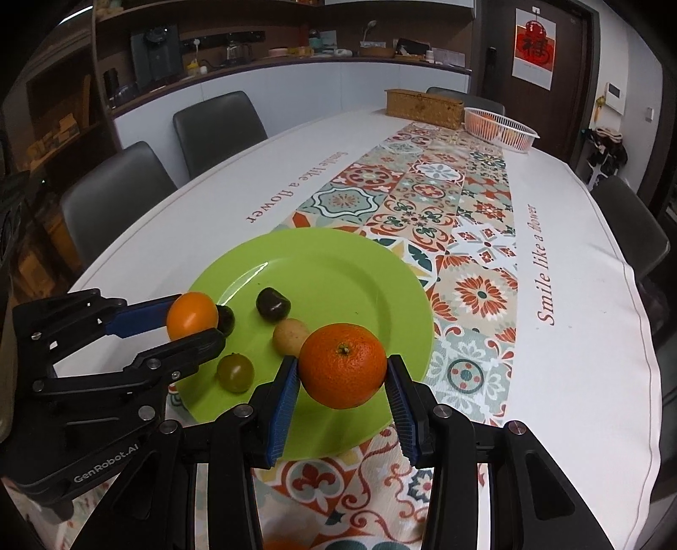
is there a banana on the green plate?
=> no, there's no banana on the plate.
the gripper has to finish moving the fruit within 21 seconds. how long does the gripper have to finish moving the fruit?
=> it has 21 seconds to finish.
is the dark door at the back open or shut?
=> the dark door at the back looks shut.
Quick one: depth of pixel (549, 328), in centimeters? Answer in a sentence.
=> Pixel (549, 328) is at a depth of 20.4 cm.
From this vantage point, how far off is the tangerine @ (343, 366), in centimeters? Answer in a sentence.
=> The z-distance from the camera to the tangerine @ (343, 366) is 10.2 cm.
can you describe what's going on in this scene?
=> two black grippers are holding round orange fruits over a green plate on a long table with a white cloth and a patterned strip down the middle. a few smaller round items sit on the plate, and a box and a basket are at the far end. there are dark chairs around the table and a counter with shelves behind it.
